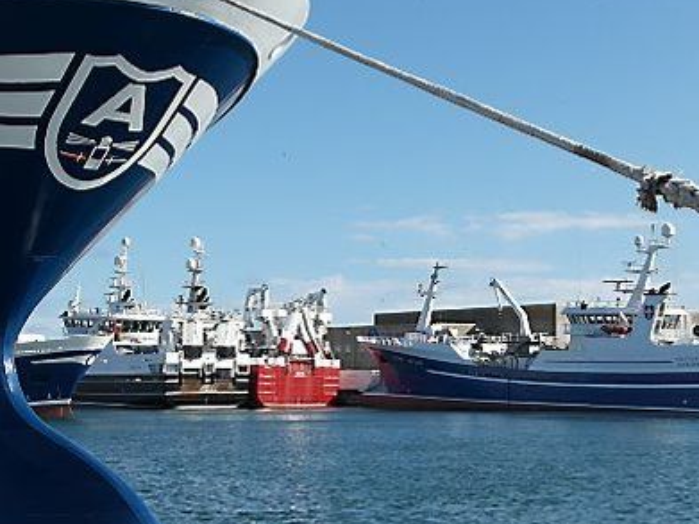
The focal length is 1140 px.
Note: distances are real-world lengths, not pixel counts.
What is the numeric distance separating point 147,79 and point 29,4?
51.8 inches

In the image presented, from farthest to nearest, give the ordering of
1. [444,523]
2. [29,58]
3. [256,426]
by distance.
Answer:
[256,426]
[444,523]
[29,58]

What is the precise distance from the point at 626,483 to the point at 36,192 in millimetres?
26348

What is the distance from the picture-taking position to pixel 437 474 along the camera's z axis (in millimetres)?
38133

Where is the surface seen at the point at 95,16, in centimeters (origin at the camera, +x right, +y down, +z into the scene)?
(-234, -230, 1125)

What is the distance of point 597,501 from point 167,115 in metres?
20.9

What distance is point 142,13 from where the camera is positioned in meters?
11.4

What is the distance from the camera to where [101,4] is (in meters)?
11.2

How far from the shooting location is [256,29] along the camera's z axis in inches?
494

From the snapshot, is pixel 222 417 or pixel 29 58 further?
pixel 222 417

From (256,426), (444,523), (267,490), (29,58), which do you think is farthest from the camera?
(256,426)

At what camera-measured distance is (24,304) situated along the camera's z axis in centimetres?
1294

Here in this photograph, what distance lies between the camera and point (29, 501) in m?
12.0

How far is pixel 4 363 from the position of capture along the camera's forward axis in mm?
12752

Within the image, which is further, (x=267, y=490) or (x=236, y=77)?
(x=267, y=490)

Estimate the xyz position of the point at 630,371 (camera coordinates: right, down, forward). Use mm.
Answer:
(19484, 7574, 77296)

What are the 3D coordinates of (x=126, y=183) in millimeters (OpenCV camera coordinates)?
(-2367, -843, 12823)

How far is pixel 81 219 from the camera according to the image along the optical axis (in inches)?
498

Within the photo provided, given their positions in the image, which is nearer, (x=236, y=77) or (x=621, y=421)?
(x=236, y=77)

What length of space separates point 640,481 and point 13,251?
87.4 ft

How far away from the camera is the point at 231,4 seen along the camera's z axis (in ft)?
38.8

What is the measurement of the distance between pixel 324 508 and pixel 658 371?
52087mm

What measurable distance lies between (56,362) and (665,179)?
2713 inches
